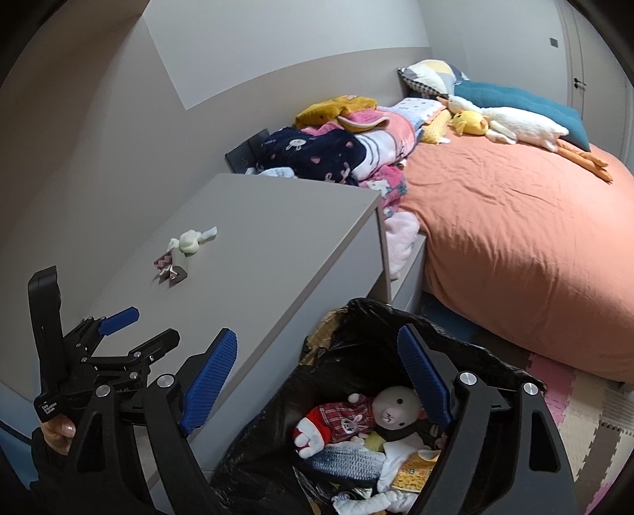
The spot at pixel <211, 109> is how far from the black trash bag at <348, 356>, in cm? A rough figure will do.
68 centimeters
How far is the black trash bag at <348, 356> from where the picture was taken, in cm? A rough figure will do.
36 centimeters
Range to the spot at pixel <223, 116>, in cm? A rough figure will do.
56 centimeters
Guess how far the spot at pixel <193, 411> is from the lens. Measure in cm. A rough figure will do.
7 centimeters
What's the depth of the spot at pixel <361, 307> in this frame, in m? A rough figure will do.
0.32 meters
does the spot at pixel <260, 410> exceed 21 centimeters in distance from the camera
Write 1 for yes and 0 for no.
1
